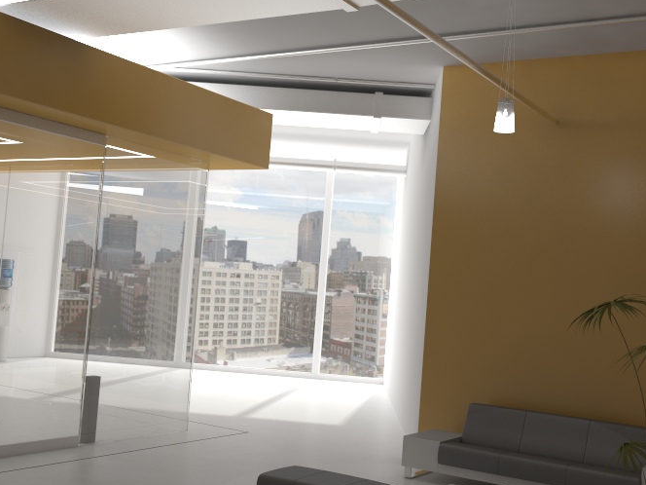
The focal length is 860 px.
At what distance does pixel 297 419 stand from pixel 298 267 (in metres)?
6.24

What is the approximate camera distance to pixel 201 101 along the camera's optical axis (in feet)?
31.8

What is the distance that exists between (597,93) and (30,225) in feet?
19.4

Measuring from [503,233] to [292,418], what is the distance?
14.5ft

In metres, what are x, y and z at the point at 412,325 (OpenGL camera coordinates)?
(1.20, -1.12, -11.68)

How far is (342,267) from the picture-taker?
59.0 ft

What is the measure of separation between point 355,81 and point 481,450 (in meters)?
4.92

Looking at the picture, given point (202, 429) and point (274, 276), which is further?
point (274, 276)

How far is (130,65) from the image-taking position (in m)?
8.73

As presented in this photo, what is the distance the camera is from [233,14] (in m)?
7.11

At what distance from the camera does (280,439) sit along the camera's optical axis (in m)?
10.3

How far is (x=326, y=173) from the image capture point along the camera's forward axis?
18.1m

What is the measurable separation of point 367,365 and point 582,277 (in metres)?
9.31

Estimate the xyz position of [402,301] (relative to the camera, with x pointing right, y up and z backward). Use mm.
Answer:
(1281, -953, -13979)

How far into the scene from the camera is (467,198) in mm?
9706

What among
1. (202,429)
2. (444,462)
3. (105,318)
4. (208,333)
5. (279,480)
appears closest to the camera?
(279,480)

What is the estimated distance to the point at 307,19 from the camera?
865 cm

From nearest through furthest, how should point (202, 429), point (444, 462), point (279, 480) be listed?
point (279, 480), point (444, 462), point (202, 429)

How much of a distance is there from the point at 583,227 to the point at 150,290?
4.79 meters

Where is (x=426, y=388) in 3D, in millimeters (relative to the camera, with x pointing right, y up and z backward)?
(1168, -1642, -9755)

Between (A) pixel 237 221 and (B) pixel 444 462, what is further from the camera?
(A) pixel 237 221

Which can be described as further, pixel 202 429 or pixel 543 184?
pixel 202 429

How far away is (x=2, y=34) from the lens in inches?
291
